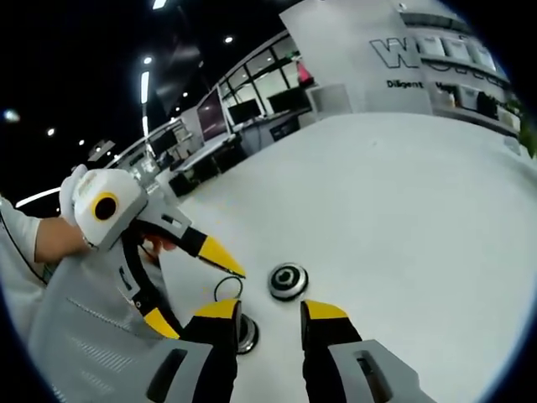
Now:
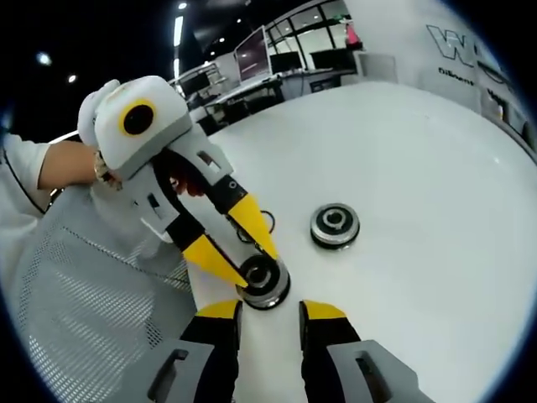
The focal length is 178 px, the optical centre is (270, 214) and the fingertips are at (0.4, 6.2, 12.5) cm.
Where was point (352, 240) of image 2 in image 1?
[305, 288]
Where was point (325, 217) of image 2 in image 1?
[278, 277]
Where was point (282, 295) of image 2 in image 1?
[252, 341]
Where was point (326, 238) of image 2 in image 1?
[282, 292]
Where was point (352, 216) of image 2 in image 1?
[299, 271]
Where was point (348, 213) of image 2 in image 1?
[296, 270]
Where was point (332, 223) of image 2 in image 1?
[284, 281]
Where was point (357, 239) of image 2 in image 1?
[309, 285]
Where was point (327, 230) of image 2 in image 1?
[281, 287]
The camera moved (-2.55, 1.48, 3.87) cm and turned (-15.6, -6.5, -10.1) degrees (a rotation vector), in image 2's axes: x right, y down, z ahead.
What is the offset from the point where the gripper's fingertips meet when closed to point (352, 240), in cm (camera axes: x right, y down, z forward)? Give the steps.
In image 1: (305, 288)
Lens distortion: too large to triangulate
Depth by eye ≈ 13.1 cm
Right of the camera ≈ 6.6 cm
Down from the camera ≈ 2.1 cm
Offset = (right, down, depth) - fingertips = (6.6, 2.1, 13.1) - (0.4, 6.2, 12.5) = (6.2, -4.1, 0.6) cm
Would closing now pinch that exact spot? no
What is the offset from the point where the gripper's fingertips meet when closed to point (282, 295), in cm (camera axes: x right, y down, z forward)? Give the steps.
In image 1: (252, 341)
Lens distortion: too large to triangulate
Depth by eye ≈ 11.9 cm
Right of the camera ≈ 0.9 cm
Down from the camera ≈ 5.9 cm
Offset = (right, down, depth) - fingertips = (0.9, 5.9, 11.9) - (0.4, 6.2, 12.5) = (0.5, -0.3, -0.6) cm
Would closing now pinch that exact spot? yes
